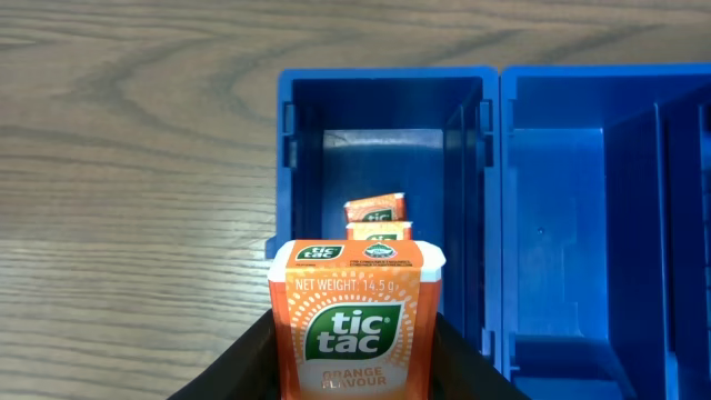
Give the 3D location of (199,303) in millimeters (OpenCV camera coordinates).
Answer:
(-101, 70, 244)

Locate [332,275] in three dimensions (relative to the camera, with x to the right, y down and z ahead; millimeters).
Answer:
(-3, 15, 75)

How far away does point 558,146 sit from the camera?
0.736 feet

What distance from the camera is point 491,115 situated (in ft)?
0.51

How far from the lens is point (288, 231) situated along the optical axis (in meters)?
0.16

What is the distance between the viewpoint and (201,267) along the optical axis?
245 millimetres

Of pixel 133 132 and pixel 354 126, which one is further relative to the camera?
pixel 133 132

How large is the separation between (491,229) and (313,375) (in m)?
0.10

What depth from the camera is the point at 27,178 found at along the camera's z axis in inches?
10.13

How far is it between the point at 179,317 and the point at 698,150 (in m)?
0.30

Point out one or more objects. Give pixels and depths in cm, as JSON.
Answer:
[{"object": "orange candy box", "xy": [356, 320], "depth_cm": 7.7}]

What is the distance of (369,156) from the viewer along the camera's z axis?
9.17 inches

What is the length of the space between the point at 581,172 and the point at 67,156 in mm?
349

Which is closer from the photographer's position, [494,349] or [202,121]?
[494,349]

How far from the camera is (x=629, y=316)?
201mm

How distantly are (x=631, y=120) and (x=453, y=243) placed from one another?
0.12 m

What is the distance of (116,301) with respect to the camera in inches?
9.76

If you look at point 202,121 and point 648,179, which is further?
point 202,121
